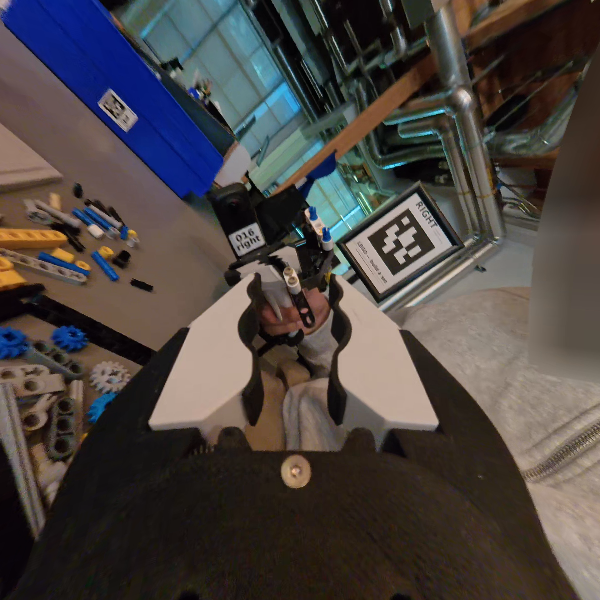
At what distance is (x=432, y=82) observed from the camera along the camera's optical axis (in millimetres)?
2752

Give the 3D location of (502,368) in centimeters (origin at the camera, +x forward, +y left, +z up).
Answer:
(24.6, -19.8, -6.7)

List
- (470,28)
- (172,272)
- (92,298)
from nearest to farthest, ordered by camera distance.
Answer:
(92,298) → (172,272) → (470,28)

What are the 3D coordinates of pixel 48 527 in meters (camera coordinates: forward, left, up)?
(0.047, 0.047, -0.042)

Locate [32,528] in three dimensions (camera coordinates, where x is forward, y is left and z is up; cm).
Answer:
(7.6, 8.1, -6.9)

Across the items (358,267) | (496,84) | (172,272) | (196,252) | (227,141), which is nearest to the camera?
(172,272)

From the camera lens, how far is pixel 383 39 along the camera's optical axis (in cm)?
305.6

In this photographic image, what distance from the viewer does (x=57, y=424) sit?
3.91 inches

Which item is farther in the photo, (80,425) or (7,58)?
(7,58)

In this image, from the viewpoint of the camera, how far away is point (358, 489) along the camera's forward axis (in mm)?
48

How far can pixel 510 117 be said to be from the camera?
99.48 inches

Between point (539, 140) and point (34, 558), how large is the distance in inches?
113.82

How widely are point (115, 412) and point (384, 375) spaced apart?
74mm

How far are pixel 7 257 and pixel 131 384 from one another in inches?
4.72

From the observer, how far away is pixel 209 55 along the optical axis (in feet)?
16.40

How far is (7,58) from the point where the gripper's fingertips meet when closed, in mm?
401

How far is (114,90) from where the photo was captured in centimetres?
35.4

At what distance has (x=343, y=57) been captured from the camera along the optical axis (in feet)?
11.57

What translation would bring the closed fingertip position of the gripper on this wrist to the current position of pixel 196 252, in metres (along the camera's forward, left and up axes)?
(0.192, 0.142, 0.051)

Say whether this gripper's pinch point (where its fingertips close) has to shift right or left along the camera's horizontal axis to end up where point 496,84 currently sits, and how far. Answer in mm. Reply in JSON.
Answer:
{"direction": "right", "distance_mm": 2032}

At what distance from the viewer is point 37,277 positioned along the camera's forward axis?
0.446 ft

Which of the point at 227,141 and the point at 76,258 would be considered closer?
the point at 76,258

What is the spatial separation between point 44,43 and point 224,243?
0.33 metres

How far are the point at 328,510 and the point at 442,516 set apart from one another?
0.02 metres

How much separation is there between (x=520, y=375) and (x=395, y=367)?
24.0 cm

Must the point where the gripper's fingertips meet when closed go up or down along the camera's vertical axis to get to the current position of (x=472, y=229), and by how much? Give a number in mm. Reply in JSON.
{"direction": "up", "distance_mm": 779}

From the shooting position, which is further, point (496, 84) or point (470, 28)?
point (496, 84)
